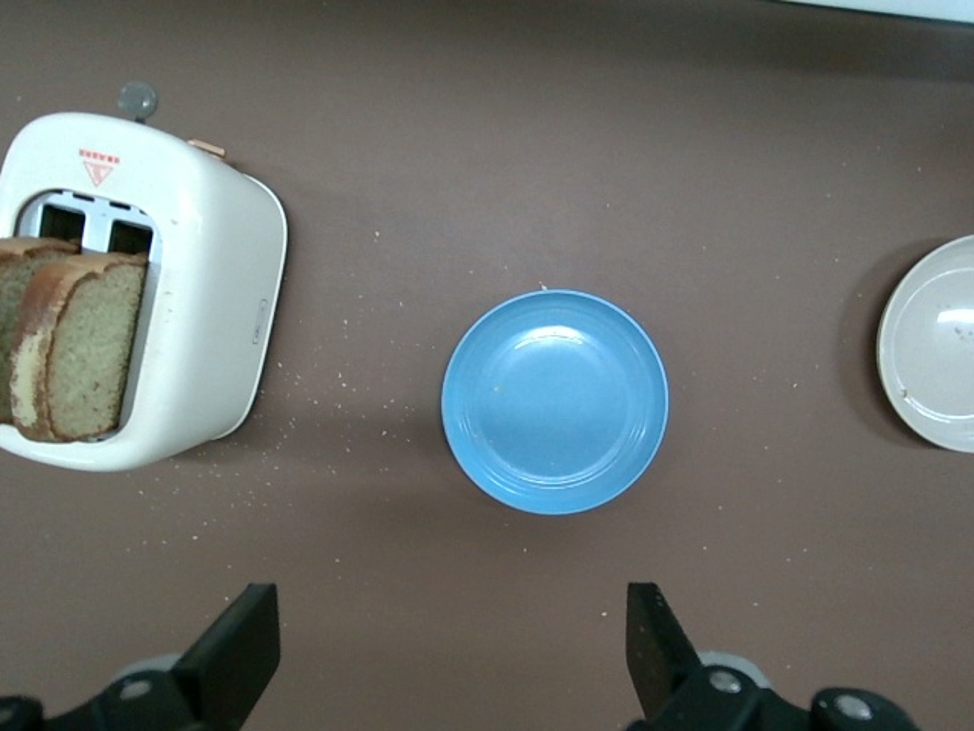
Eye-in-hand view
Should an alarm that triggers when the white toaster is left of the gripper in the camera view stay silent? no
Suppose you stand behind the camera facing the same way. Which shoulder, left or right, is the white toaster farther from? right
